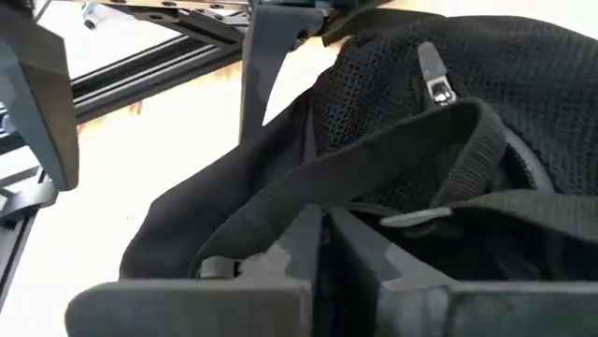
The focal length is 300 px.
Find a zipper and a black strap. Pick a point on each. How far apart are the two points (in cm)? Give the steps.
Zipper: pixel (443, 90), depth ~ 13.4 cm
Black strap: pixel (349, 171), depth ~ 11.3 cm
Offset in the image plane ~ 5.8 cm
Depth offset = 13.4 - 11.3 = 2.1 cm
Distance = sqrt(offset in the image plane**2 + depth offset**2) = sqrt(5.8**2 + 2.1**2) = 6.2 cm
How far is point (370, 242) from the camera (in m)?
0.075
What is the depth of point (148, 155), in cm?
27.0
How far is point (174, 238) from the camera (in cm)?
12.4
